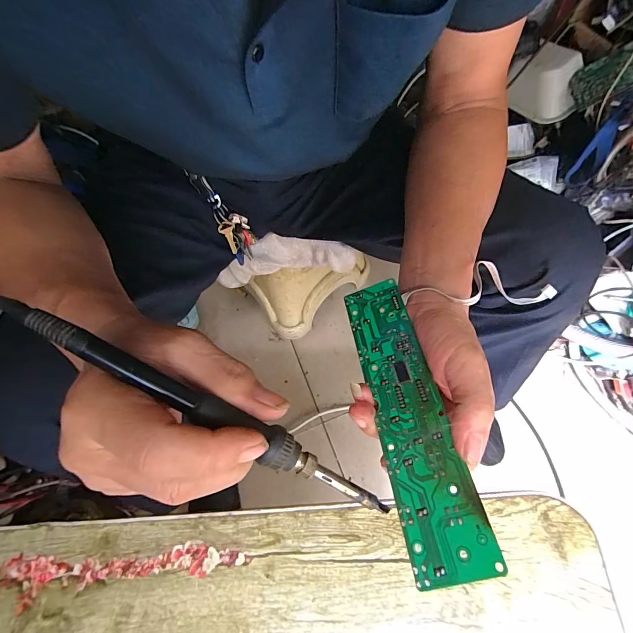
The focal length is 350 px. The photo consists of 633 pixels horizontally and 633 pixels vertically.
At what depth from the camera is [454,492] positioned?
0.634 ft

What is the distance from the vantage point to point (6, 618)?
0.825 feet

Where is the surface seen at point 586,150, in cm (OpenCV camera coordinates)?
(60.2, -36.9, 75.0)

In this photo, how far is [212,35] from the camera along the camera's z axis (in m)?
0.239

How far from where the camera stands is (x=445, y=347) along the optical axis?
226 millimetres

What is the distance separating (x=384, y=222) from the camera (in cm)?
46.7

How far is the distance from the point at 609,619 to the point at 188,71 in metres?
0.494

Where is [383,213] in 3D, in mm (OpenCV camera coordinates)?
(91, -139, 465)

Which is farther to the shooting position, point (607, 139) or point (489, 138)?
point (607, 139)

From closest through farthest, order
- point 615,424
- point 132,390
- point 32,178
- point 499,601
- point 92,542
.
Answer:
point 132,390 → point 499,601 → point 92,542 → point 32,178 → point 615,424

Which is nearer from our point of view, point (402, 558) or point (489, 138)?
point (402, 558)

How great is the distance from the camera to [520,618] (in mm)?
239

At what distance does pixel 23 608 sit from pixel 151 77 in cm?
39.6

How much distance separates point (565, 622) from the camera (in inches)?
9.22

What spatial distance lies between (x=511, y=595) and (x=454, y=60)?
434 millimetres

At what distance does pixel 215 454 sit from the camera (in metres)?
0.151

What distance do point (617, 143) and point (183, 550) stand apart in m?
1.037

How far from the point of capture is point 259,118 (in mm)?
299

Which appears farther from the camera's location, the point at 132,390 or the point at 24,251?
the point at 24,251

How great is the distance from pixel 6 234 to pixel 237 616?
328 mm

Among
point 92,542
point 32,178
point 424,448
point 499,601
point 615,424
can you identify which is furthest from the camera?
point 615,424

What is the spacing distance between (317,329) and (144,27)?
0.661m

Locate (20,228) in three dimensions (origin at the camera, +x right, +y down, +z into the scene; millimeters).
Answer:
(-222, -66, 271)
